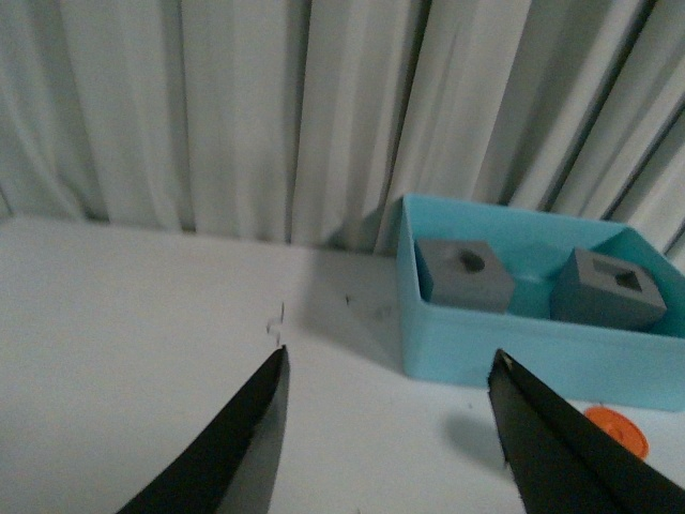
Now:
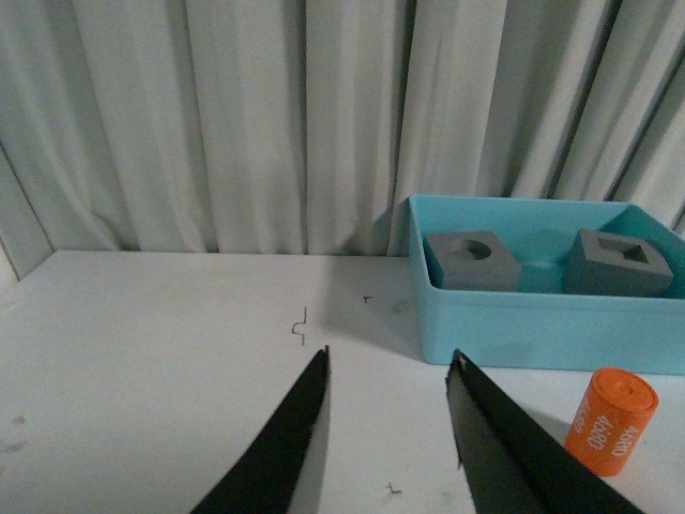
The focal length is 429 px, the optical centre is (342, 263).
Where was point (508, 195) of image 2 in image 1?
[507, 203]
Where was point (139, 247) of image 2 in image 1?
[108, 219]
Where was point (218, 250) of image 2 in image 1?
[195, 230]
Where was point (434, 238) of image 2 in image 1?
[426, 243]
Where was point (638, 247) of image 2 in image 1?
[632, 273]
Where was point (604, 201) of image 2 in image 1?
[601, 220]
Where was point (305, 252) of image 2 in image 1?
[288, 241]
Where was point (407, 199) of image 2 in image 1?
[401, 198]
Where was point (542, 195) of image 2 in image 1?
[540, 205]
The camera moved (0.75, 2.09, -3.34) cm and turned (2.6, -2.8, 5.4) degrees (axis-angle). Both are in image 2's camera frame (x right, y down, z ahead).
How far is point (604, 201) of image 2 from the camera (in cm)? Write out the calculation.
Match in image 1: (601, 220)
Lens distortion: small
With the camera's turn undone = (601, 220) rotated by (-2.6, 2.8, -5.4) degrees = (625, 213)
Shift in x = 625 - 604 = 21 px
Pixels from centre = 625 - 342 = 283 px
Depth = (focal length * move right - pixels from centre * move ahead) / shift = (429 * 0.75 - 283 * (-3.34)) / 21 = (321.75 - (-945.22)) / 21 = 1266.97 / 21 = 60.3 cm
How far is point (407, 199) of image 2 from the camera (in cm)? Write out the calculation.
Match in image 1: (401, 198)
Lens distortion: small
With the camera's turn undone = (401, 198) rotated by (-2.6, 2.8, -5.4) degrees = (417, 211)
Shift in y = 211 - 199 = 12 px
Pixels from centre = 211 - 263 = -52 px
Depth = (focal length * move down - pixels from centre * move ahead) / shift = (429 * 2.09 - (-52) * (-3.34)) / 12 = (896.61 - 173.68) / 12 = 722.93 / 12 = 60.2 cm
